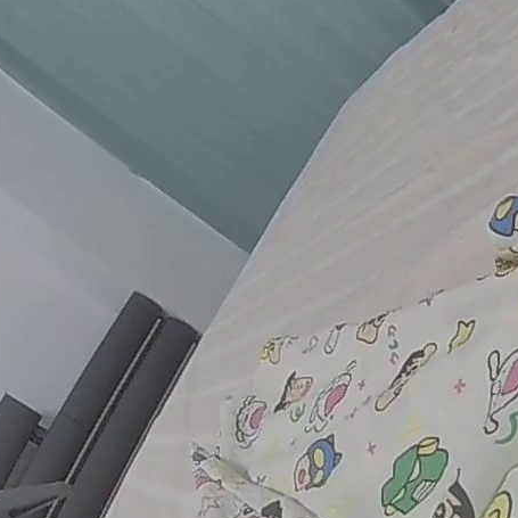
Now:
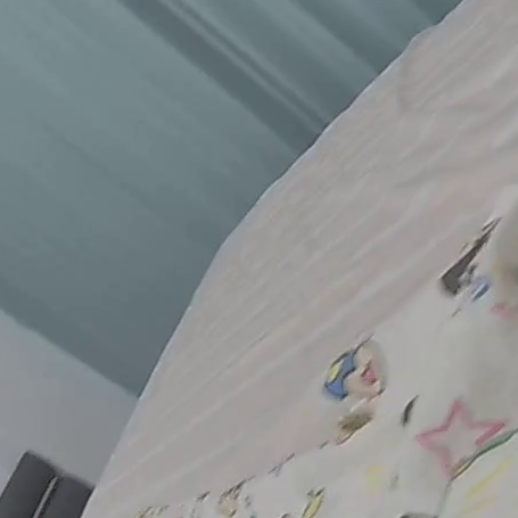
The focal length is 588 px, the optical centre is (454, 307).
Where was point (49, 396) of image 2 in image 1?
[157, 242]
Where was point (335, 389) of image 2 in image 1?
[501, 227]
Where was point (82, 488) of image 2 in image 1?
[188, 329]
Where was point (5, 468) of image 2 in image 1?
[112, 306]
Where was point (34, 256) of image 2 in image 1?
[151, 107]
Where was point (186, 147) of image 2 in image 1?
[310, 6]
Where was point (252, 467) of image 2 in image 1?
[390, 303]
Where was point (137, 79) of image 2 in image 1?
out of view
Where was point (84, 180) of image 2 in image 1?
[205, 34]
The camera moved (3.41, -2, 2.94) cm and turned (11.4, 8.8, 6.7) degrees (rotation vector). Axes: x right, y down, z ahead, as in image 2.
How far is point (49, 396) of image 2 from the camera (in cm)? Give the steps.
Same point in image 1: (157, 242)
Lens distortion: too large to triangulate
Depth by eye ≈ 213.2 cm
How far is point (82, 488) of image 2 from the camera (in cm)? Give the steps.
Same point in image 1: (188, 329)
Lens distortion: too large to triangulate
Depth by eye ≈ 202.9 cm
